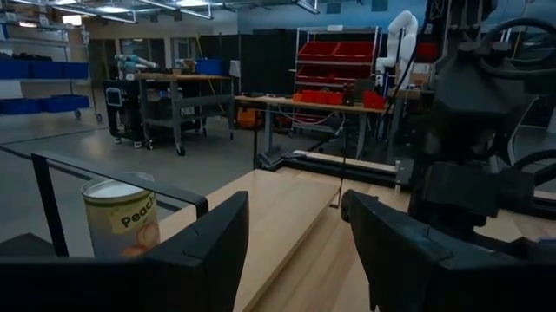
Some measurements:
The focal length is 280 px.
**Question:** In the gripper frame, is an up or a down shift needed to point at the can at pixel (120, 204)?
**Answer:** Down.

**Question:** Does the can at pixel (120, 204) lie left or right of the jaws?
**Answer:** Left.

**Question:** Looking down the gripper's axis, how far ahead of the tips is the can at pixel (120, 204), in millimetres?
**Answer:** 133 millimetres.

